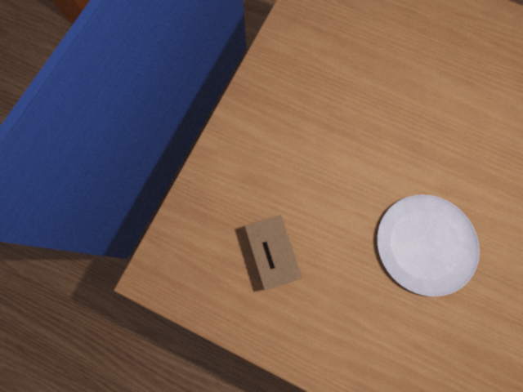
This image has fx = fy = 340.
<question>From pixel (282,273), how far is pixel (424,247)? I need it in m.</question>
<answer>0.312</answer>
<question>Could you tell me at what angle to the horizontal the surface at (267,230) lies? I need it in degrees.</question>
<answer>0</answer>
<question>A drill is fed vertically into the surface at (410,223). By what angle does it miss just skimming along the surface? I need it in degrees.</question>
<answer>90</answer>
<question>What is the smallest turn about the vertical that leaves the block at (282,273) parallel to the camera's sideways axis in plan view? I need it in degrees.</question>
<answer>72</answer>
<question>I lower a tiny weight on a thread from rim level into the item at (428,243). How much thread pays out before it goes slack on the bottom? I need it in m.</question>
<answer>0.014</answer>
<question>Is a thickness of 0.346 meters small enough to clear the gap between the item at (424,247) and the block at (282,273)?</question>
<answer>nope</answer>
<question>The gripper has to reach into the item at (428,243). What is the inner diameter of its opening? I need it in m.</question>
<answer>0.206</answer>
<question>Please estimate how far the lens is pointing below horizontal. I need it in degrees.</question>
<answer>76</answer>
